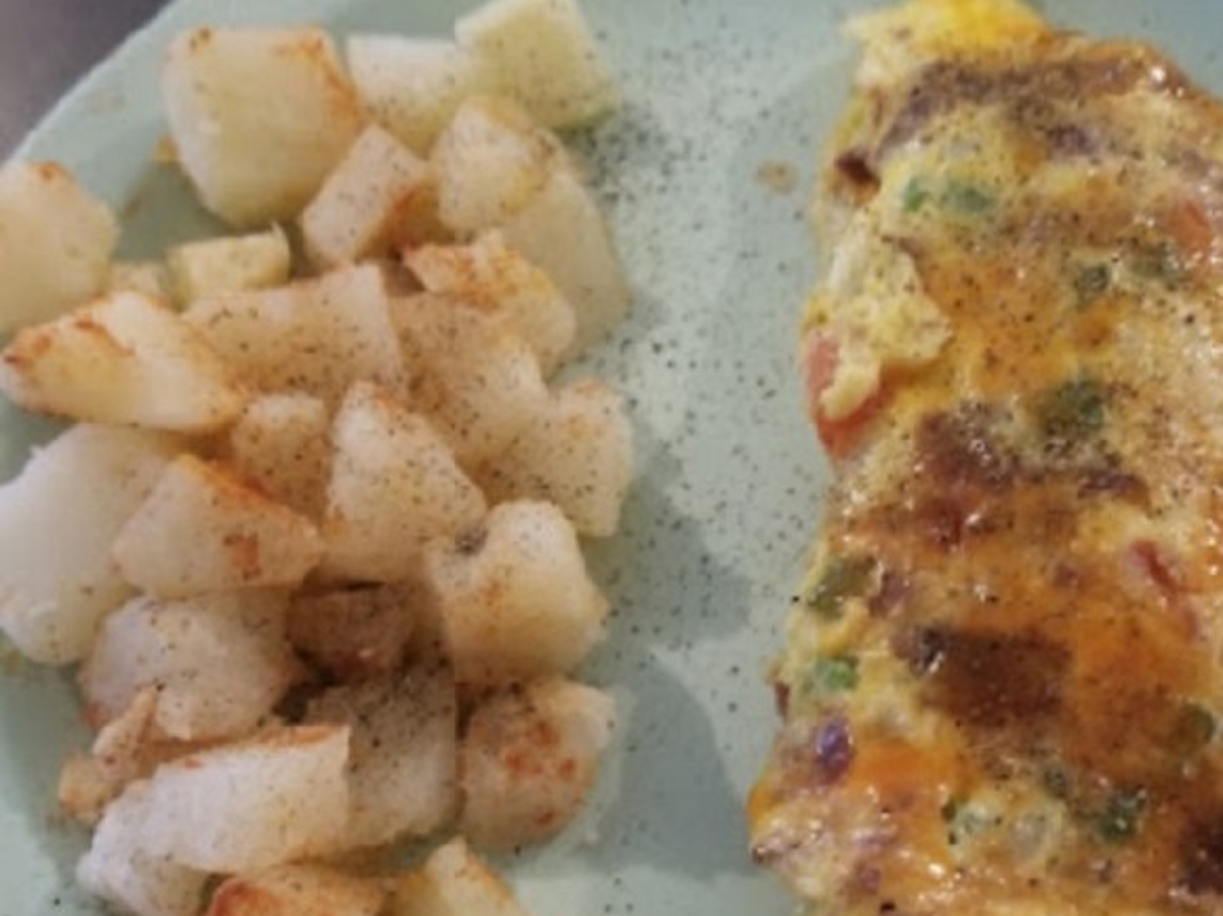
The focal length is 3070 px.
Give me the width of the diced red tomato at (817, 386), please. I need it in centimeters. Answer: 1.1cm
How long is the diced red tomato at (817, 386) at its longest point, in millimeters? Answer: 18mm
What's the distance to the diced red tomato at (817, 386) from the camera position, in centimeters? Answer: 46.1cm
